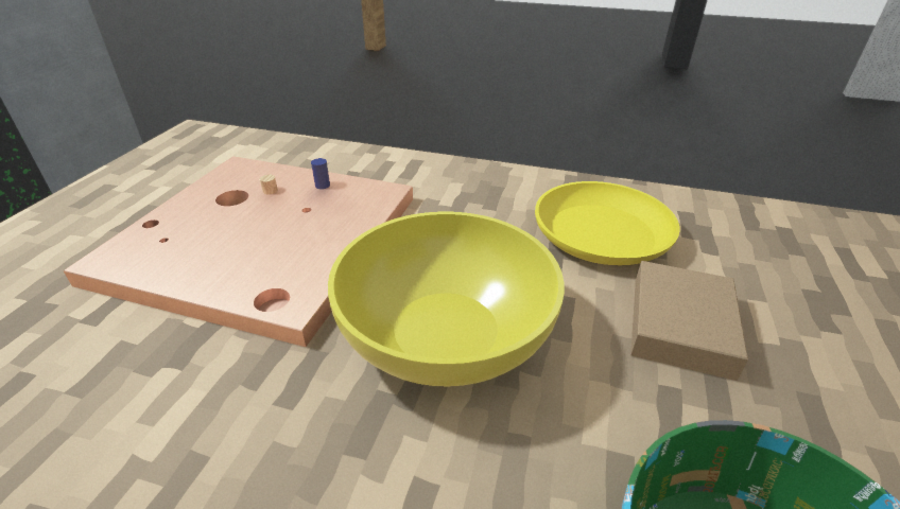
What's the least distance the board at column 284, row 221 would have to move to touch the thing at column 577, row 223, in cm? 11cm
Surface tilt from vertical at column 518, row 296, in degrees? 51°
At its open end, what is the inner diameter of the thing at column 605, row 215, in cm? 10cm
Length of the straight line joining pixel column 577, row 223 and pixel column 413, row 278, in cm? 15cm
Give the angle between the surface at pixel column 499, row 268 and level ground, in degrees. 47°
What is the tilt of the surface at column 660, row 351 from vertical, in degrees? 0°
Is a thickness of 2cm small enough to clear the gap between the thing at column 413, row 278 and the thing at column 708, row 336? yes
